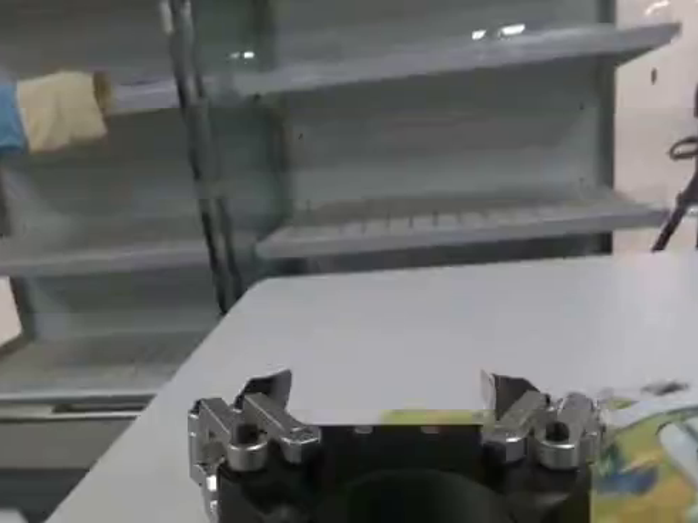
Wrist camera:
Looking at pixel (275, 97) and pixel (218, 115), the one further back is pixel (275, 97).
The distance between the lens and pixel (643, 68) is one hundred twenty-two centimetres.
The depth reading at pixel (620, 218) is ninety-nine centimetres.
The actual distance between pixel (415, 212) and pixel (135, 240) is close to seventy-four centimetres.
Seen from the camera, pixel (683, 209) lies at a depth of one hundred twenty-four centimetres.
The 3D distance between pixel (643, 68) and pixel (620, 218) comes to fifty-two centimetres.
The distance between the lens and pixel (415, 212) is one hundred twenty centimetres.
